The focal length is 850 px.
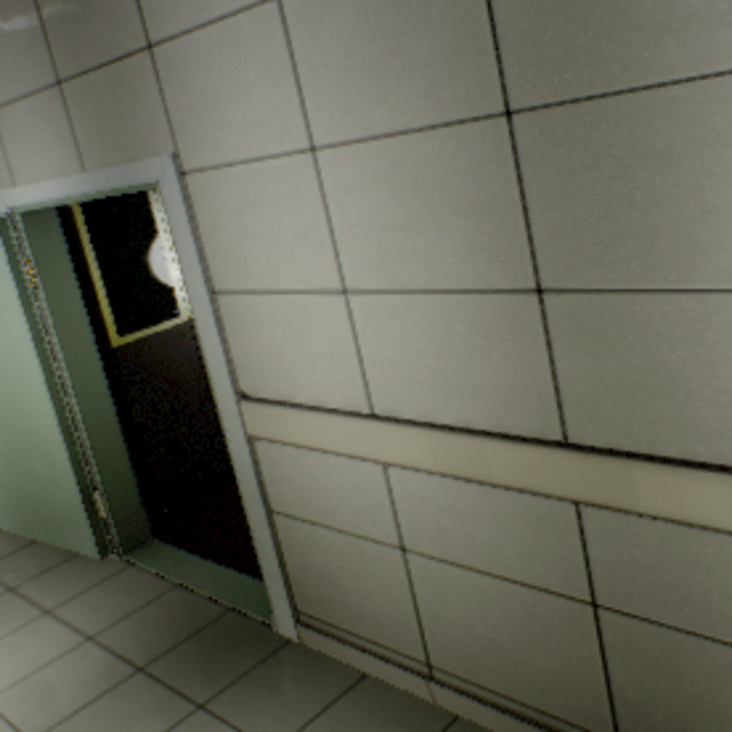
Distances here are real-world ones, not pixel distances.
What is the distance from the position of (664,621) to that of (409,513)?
38.4 inches

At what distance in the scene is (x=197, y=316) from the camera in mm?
3608

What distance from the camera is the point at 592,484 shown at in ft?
7.63

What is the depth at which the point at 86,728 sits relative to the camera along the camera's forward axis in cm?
374

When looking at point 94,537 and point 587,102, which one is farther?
point 94,537

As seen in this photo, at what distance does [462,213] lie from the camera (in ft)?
7.84

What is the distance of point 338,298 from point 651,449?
1.20m

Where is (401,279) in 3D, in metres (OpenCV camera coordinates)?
(0.12, -0.28, 2.67)

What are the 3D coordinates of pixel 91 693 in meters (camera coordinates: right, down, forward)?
(-1.18, 1.41, 3.96)

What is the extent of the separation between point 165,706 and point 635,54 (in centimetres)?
317

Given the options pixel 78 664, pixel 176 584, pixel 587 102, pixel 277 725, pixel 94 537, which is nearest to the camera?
pixel 587 102

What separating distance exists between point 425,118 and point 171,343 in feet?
11.5

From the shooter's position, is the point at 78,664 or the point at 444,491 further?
the point at 78,664

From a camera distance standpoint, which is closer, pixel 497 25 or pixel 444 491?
pixel 497 25

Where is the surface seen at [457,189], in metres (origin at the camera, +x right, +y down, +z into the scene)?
(0.27, -0.51, 2.37)

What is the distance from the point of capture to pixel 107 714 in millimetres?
3784

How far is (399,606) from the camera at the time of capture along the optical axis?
331cm

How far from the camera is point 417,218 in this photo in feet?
8.29

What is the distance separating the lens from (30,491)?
550 cm

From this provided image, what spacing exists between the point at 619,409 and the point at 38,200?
3.26 metres

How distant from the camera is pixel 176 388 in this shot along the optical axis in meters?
5.58

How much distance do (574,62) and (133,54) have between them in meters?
2.02

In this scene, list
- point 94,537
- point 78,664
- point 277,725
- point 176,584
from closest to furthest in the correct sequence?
1. point 277,725
2. point 78,664
3. point 176,584
4. point 94,537
